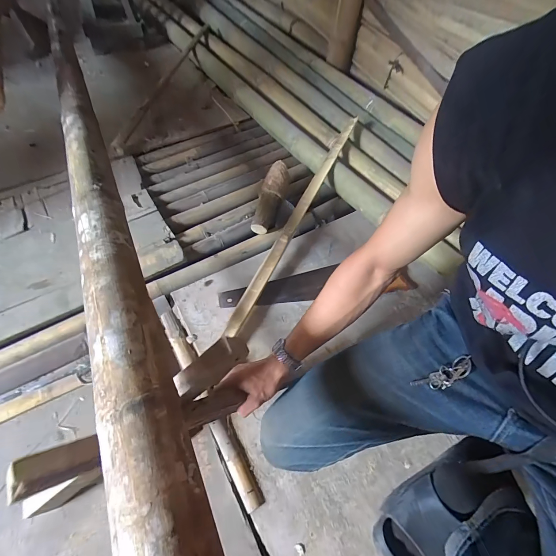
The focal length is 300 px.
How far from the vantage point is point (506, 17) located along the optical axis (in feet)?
3.512

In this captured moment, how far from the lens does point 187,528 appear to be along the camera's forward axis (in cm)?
25.8

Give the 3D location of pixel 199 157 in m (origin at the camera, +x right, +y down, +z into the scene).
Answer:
(-0.301, -0.460, 1.146)

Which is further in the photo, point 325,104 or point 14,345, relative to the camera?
point 325,104

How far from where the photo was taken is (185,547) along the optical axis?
24.8cm

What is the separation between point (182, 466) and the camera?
0.952 feet

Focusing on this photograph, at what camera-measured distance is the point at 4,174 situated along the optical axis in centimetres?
111.8

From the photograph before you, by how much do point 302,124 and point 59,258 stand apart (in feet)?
2.974

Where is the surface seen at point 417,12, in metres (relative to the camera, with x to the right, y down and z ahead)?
(0.515, -0.981, 1.108)

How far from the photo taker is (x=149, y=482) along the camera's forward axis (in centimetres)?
27.0

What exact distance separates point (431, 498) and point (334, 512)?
0.178m

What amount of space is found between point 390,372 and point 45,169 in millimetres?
1356

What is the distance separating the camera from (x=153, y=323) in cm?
39.9

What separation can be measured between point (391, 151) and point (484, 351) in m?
0.884

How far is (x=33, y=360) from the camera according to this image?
0.687 meters

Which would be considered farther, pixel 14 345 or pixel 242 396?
pixel 14 345

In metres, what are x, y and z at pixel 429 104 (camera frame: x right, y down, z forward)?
(0.628, -0.716, 1.242)

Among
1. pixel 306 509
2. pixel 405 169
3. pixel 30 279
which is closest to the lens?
pixel 306 509

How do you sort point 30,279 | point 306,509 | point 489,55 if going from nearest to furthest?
1. point 489,55
2. point 306,509
3. point 30,279

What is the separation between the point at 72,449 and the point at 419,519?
1.878 ft

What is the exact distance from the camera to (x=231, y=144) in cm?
120.0

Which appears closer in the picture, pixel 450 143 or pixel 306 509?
pixel 450 143

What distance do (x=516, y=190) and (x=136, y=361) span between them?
0.402 m
